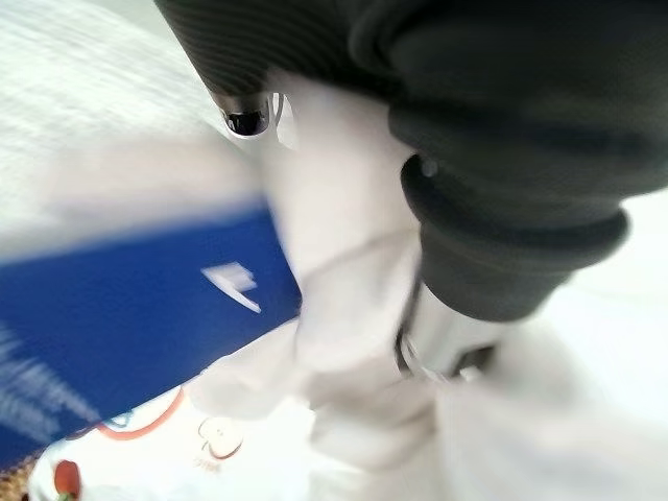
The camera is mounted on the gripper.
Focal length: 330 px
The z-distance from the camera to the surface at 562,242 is 0.07 m.
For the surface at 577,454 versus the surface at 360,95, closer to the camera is the surface at 360,95.
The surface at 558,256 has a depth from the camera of 0.07 m.
